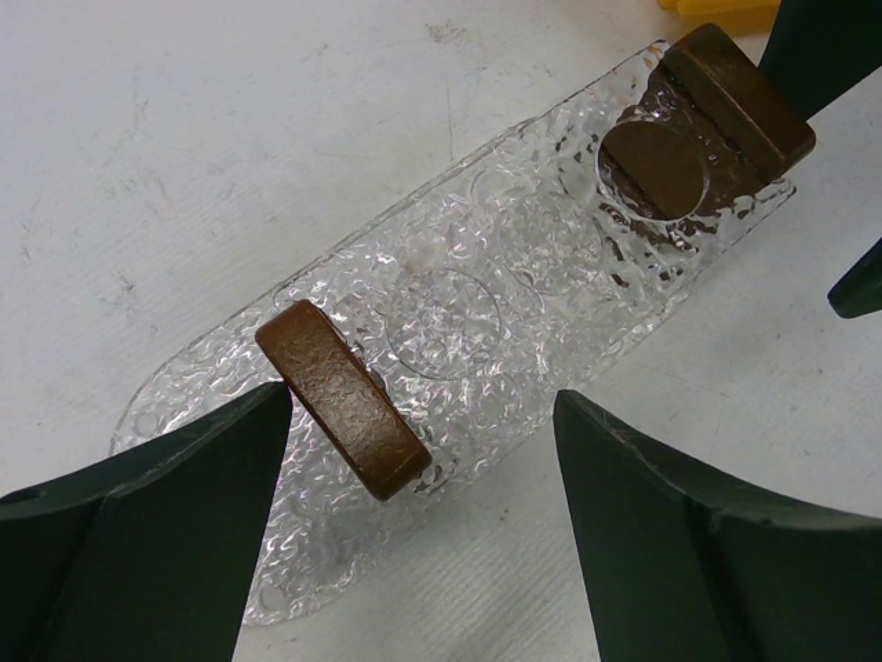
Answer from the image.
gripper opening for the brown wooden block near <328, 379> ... 2 cm
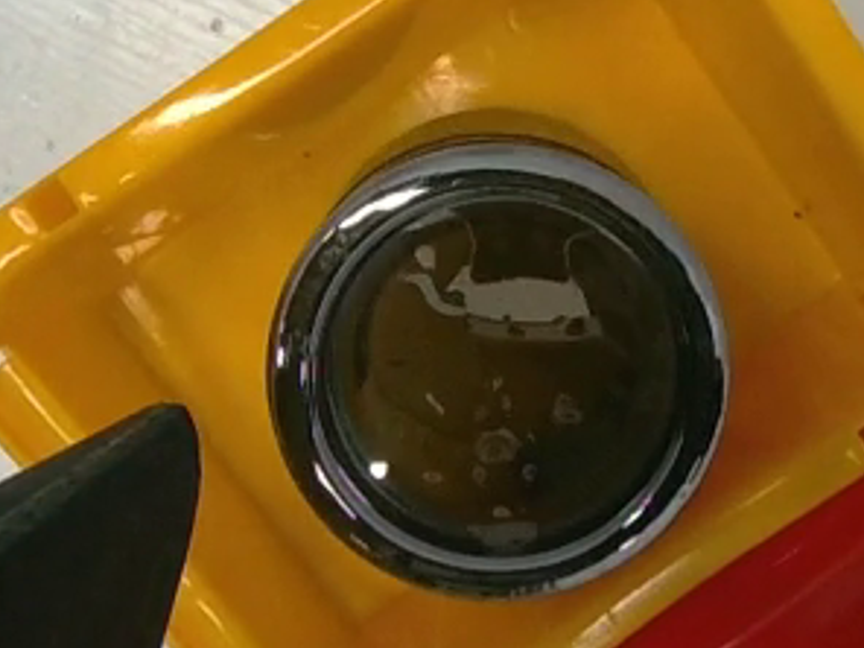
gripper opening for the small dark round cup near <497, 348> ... 6 cm
